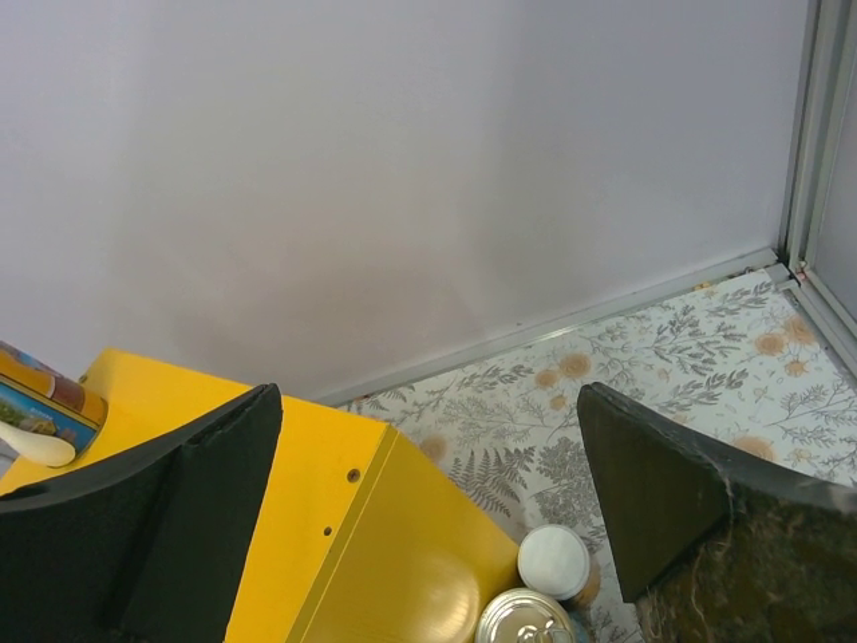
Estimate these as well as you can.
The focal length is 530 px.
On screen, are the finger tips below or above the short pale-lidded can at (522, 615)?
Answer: above
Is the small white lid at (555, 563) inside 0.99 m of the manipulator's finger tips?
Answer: yep
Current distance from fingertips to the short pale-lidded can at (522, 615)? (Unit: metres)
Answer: 0.375
